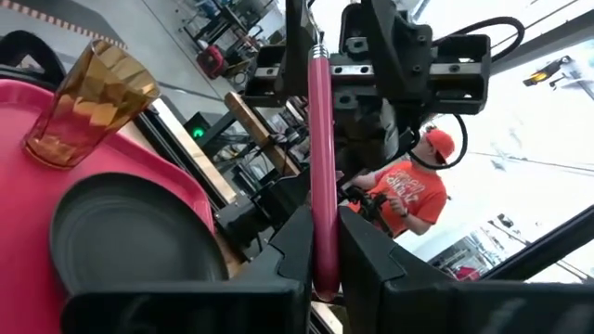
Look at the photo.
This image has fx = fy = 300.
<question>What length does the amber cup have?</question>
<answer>Probably 0.170 m.</answer>
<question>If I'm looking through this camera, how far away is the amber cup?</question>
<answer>Roughly 0.338 m from the viewpoint.</answer>
